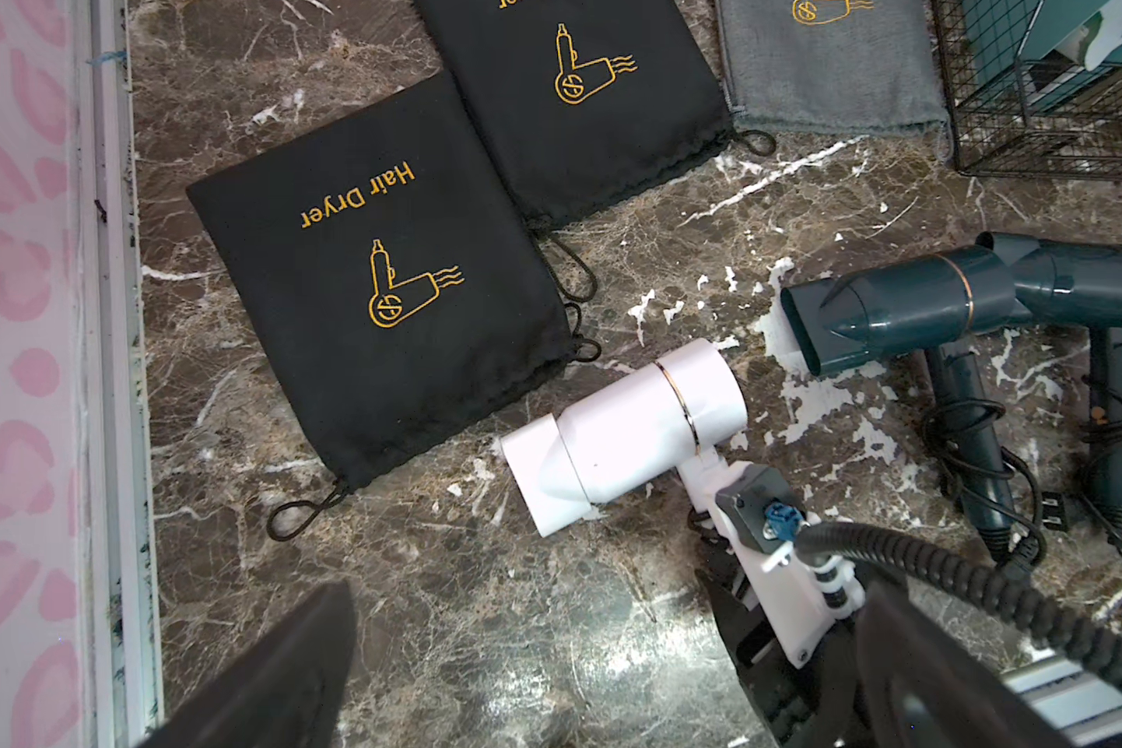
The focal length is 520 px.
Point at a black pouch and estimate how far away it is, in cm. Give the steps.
Position in the image: (387, 268)
Endpoints: (285, 144), (430, 446)
Span in pixels = √((430 - 285)² + (446 - 144)²) = 335 px
True span ≈ 24.5 cm
Distance = focal length · true span / span in pixels = 520 · 24.5 / 335 = 38.0 cm
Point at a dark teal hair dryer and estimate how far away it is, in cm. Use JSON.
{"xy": [906, 307], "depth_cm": 37.8}
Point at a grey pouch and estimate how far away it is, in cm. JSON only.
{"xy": [823, 31], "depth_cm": 48.1}
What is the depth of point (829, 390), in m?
0.424
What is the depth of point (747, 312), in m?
0.429
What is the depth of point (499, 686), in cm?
35.6
